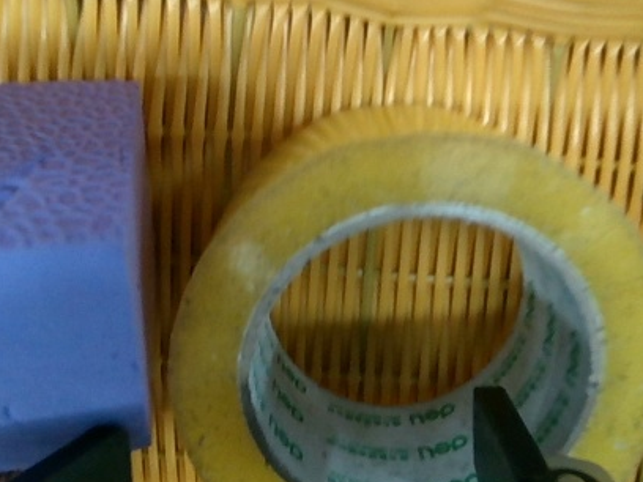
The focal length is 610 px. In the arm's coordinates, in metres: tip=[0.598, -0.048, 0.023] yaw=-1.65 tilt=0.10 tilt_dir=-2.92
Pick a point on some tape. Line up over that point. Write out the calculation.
Tape: at (325, 473)
Going straight down, the gripper lands at: (300, 396)
Offset right in the picture ≈ 0.006 m
Offset up in the picture ≈ -0.014 m
Picture right, in the arm's axes = (cos(yaw), sin(yaw)) = (cos(-1.65), sin(-1.65)) = (-0.079, -0.997)
Picture up, in the arm's axes = (-sin(yaw), cos(yaw)) = (0.997, -0.079)
Move = offset right × picture right + offset up × picture up = 0.006 × (-0.079, -0.997) + (-0.014) × (0.997, -0.079) = (-0.014, -0.005) m
New position = tip + move = (0.598, -0.048) + (-0.014, -0.005) = (0.584, -0.053) m
Length of the move = √((-0.014)² + (-0.005)²) = 0.015 m
Lined up before moving (within 0.02 m)? 0.015 < 0.02, so yes
